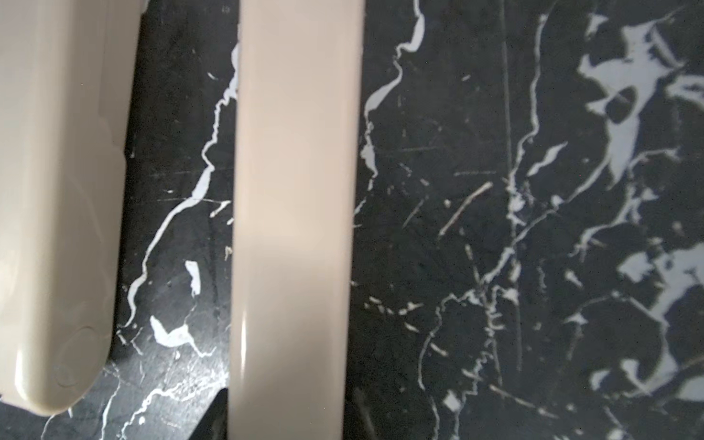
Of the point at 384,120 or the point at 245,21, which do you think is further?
the point at 384,120

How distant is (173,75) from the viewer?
0.330ft

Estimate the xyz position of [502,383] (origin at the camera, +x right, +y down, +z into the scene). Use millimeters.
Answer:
(43, 45, 103)

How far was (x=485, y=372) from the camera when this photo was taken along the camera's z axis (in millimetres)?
103

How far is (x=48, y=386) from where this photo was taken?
75 mm

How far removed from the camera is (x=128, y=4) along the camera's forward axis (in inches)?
3.54

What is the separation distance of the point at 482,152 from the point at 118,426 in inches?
5.78

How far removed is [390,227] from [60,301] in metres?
0.096

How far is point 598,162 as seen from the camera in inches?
4.07

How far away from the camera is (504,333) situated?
10.3cm

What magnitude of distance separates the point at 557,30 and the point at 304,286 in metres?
0.099

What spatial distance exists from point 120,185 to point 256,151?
61mm

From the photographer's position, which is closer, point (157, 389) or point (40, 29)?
point (40, 29)

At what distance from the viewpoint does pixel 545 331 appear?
10.3 cm

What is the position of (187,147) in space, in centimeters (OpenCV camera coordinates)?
(-5.6, -2.3, 10.1)

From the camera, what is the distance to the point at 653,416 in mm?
104

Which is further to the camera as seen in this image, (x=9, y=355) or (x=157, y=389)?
(x=157, y=389)

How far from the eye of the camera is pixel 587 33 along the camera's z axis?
10.3 cm

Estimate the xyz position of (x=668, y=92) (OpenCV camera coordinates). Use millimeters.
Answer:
(84, -33, 104)

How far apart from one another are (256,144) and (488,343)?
8.5cm

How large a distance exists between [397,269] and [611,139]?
6.7cm
